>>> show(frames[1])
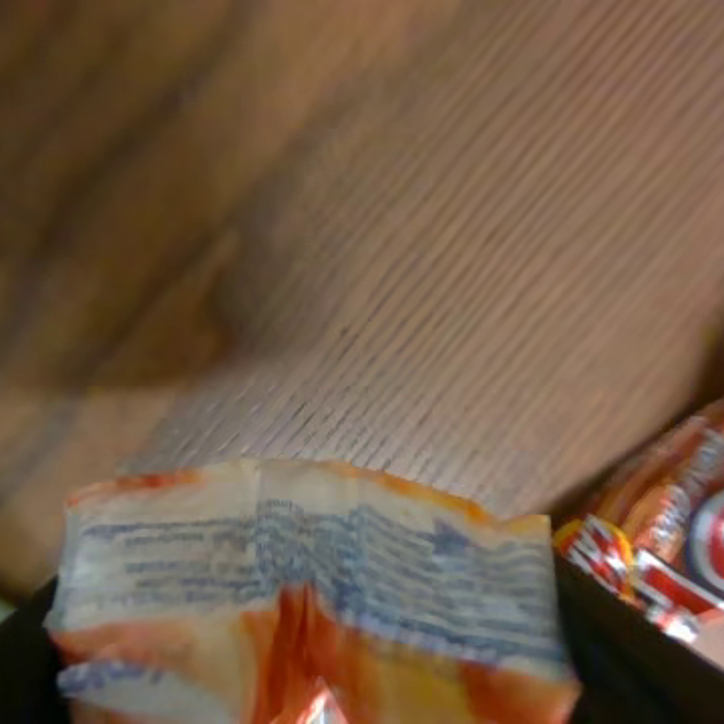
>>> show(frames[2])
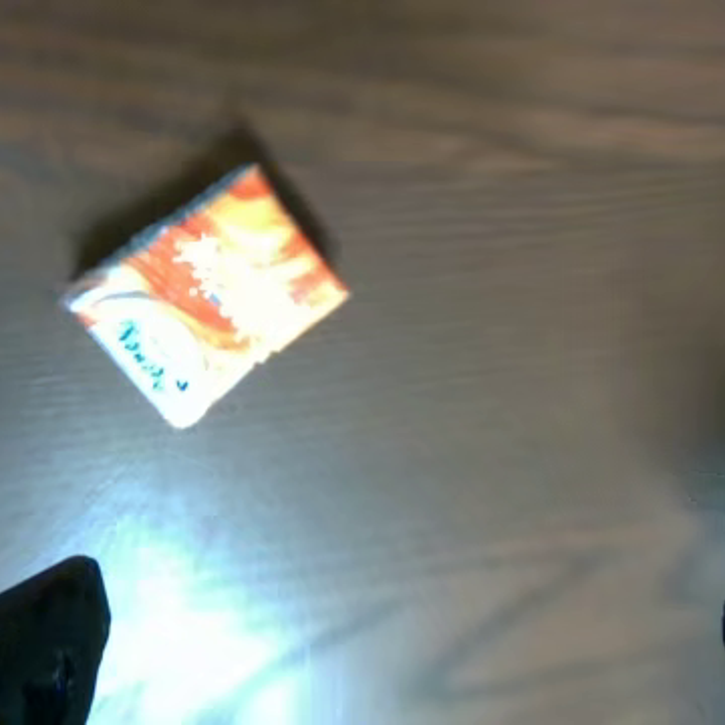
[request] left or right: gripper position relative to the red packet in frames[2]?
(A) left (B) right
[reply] B
